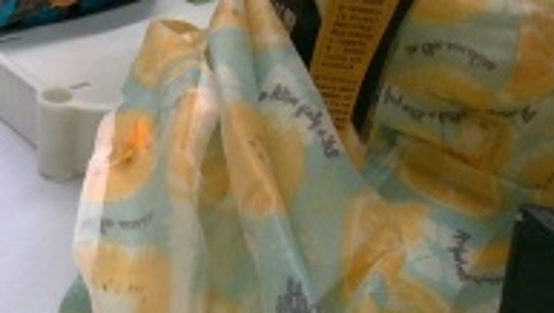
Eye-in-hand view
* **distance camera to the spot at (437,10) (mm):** 238
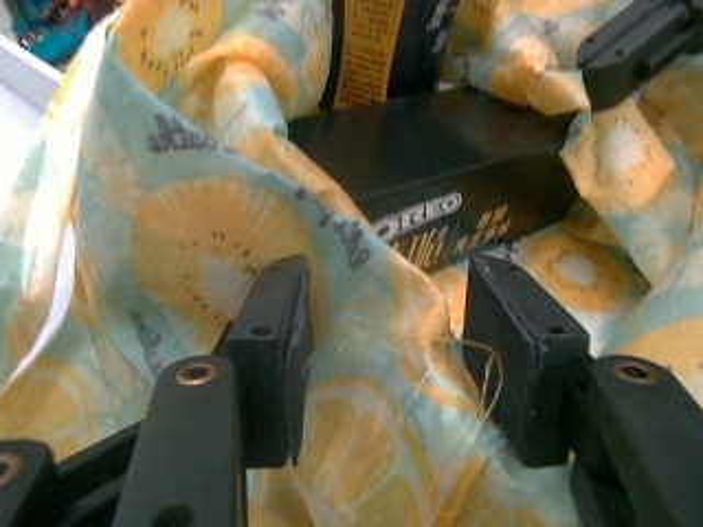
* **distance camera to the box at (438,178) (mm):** 158
